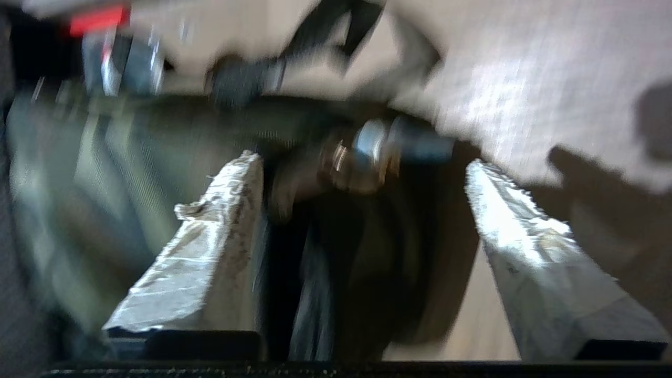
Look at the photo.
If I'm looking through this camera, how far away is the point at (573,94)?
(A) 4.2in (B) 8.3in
B
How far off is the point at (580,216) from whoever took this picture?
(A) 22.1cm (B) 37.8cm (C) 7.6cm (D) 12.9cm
A
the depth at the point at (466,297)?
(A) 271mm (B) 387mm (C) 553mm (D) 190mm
A
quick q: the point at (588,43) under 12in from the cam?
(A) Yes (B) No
A
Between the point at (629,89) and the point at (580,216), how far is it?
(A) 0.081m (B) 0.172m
A
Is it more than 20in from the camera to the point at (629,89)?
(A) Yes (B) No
B
